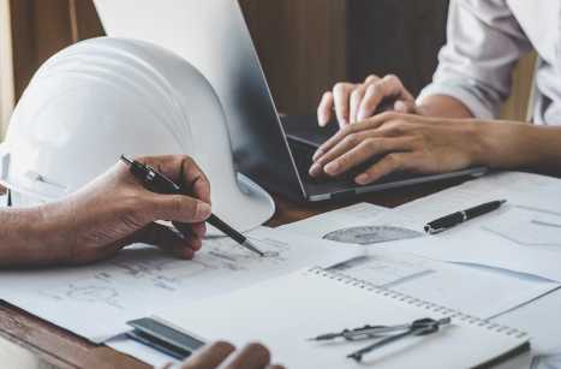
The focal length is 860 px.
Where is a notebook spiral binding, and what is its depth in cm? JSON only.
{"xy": [416, 301], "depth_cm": 62.1}
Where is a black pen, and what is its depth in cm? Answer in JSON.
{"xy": [177, 190], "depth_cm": 71.3}
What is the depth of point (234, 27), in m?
0.792
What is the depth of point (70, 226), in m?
0.685
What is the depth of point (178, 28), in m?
0.869
